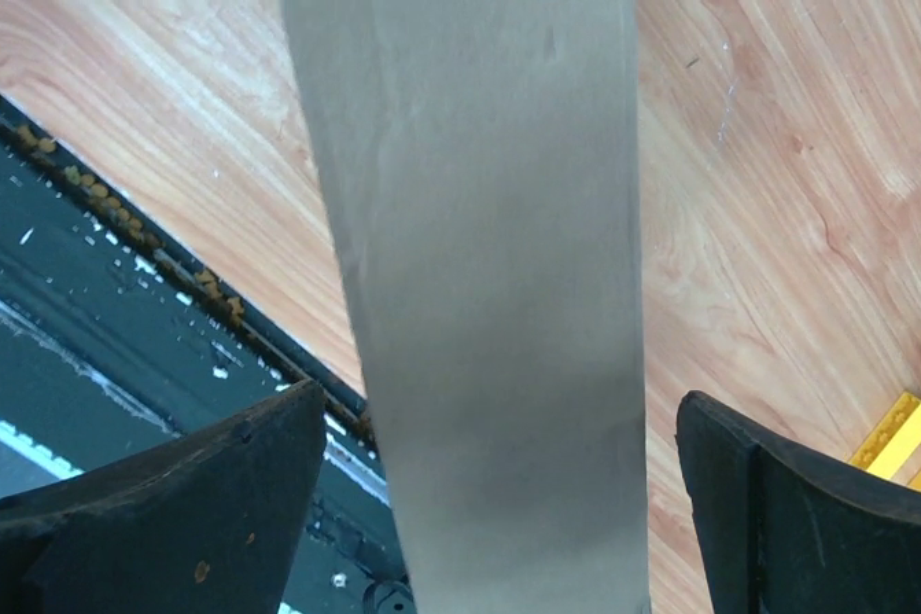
Operator: Distance, please: fingertips to the cardboard at x=470, y=95. Give it in inches. Digits only.
Robot: 2.9
Operator: Along the gripper's pointing direction, would the yellow block at x=914, y=452 lie beyond a 2 inches advance?
Robot: yes
Operator: which way to nudge the arm for the yellow block at x=914, y=452, left or right
Robot: right
